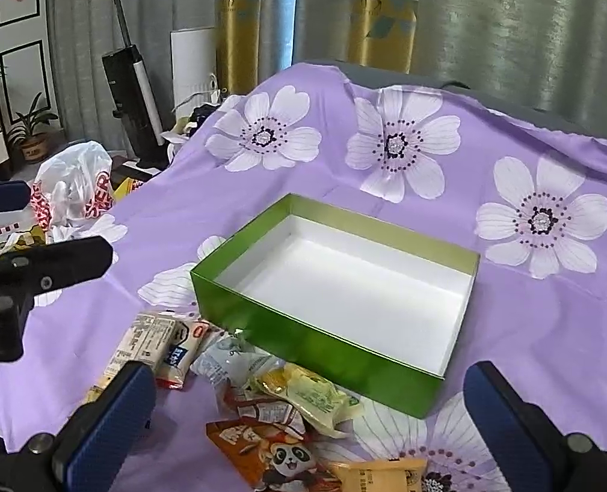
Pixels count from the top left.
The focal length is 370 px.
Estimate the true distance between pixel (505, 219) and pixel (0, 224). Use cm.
From pixel (505, 219) to pixel (0, 224) it is 118.0 cm.
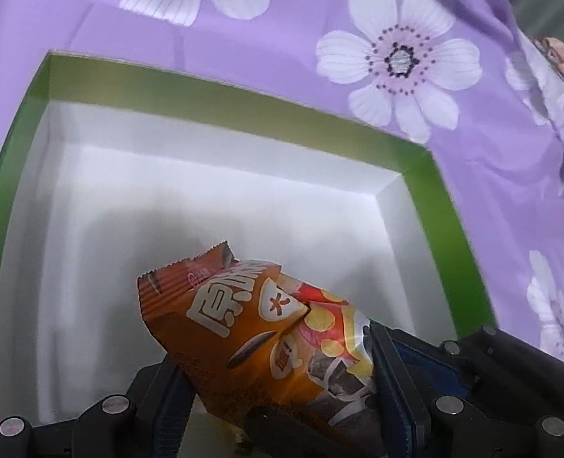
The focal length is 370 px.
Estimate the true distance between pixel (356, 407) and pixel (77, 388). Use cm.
From pixel (356, 407) to pixel (77, 388) it is 12.9 cm.
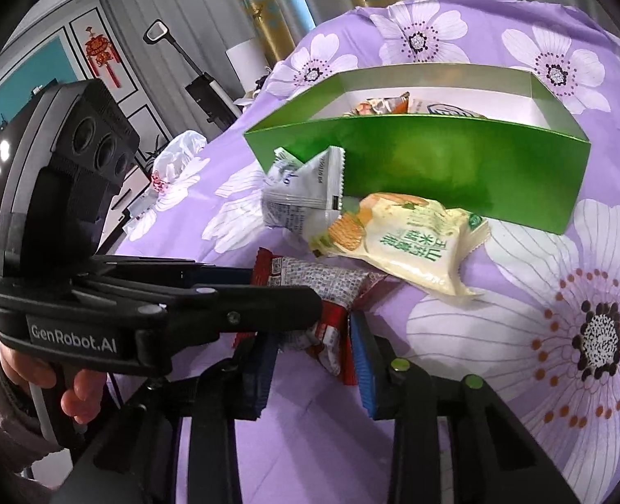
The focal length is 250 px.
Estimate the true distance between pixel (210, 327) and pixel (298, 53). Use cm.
From pixel (210, 327) to pixel (298, 53) it is 74.1 cm.
